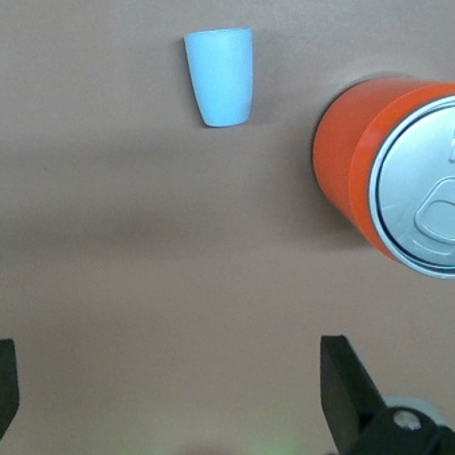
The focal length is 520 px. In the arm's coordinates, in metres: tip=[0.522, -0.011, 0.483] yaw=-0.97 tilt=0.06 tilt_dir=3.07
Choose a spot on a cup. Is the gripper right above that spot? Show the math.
Cup: at (219, 54)
Spot straight below the gripper: (206, 140)
Gap right in the image ≈ 0.017 m
Gap up in the image ≈ 0.102 m
Image right, in the arm's axes = (cos(yaw), sin(yaw)) = (cos(-0.97), sin(-0.97)) = (0.565, -0.825)
Image up, in the arm's axes = (-sin(yaw), cos(yaw)) = (0.825, 0.565)
Move = gap right × image right + gap up × image up = 0.017 × (0.565, -0.825) + 0.102 × (0.825, 0.565) = (0.094, 0.044) m
Target = tip + move = (0.522, -0.011) + (0.094, 0.044) = (0.616, 0.033) m
Length of the move = √(0.094² + 0.044²) = 0.104 m
Lined up (within 0.02 m)? 0.104 ≥ 0.02, so no
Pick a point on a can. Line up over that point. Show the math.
Can: at (442, 168)
Spot straight below the gripper: (206, 140)
Gap right in the image ≈ 0.208 m
Gap up in the image ≈ 0.001 m
Image right, in the arm's axes = (cos(yaw), sin(yaw)) = (cos(-0.97), sin(-0.97)) = (0.565, -0.825)
Image up, in the arm's axes = (-sin(yaw), cos(yaw)) = (0.825, 0.565)
Move = gap right × image right + gap up × image up = 0.208 × (0.565, -0.825) + 0.001 × (0.825, 0.565) = (0.118, -0.171) m
Target = tip + move = (0.522, -0.011) + (0.118, -0.171) = (0.640, -0.182) m
Length of the move = √(0.118² + (-0.171)²) = 0.208 m
Already lined up (within 0.02 m)? 0.208 ≥ 0.02, so no
